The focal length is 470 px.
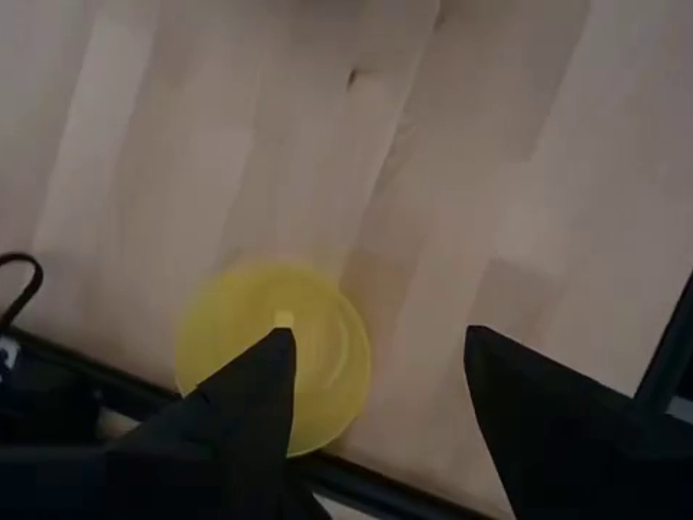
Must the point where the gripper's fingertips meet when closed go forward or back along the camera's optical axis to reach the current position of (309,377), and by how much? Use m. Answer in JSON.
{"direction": "forward", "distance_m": 0.195}

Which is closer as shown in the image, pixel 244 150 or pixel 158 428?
pixel 158 428

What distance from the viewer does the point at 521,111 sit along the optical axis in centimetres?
29.3

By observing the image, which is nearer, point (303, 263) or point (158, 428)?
point (158, 428)

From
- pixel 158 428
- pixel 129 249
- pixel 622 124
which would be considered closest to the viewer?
pixel 158 428

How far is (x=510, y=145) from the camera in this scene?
29.5cm

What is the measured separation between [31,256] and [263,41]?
21.9 centimetres

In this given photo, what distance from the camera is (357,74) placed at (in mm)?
297

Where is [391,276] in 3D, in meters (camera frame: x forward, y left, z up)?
(0.308, -0.030, -0.011)

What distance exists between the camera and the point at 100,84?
1.012 feet

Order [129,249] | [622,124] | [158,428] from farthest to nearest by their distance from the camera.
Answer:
[129,249]
[622,124]
[158,428]

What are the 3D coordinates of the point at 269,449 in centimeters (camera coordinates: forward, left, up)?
(8.1, 1.4, -3.3)

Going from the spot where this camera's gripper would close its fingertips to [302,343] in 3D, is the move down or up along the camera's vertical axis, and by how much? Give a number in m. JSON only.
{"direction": "down", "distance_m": 0.035}

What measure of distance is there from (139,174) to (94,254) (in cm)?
6.5

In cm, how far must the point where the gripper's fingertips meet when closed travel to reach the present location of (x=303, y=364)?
20.7

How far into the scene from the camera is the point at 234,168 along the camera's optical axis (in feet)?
1.010

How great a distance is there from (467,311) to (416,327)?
0.113 ft

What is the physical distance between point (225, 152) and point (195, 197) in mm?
36

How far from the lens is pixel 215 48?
30.2 cm

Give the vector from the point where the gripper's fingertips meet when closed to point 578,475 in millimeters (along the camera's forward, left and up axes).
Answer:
(-45, -24, -10)

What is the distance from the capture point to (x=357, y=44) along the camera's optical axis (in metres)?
0.296

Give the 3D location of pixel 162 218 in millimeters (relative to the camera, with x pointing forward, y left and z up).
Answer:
(314, 125, 28)

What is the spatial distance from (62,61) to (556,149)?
1.076ft

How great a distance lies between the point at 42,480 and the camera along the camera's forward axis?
3.5 cm

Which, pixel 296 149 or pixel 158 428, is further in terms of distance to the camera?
pixel 296 149

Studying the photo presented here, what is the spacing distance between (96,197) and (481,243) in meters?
0.260

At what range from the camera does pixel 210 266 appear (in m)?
0.315
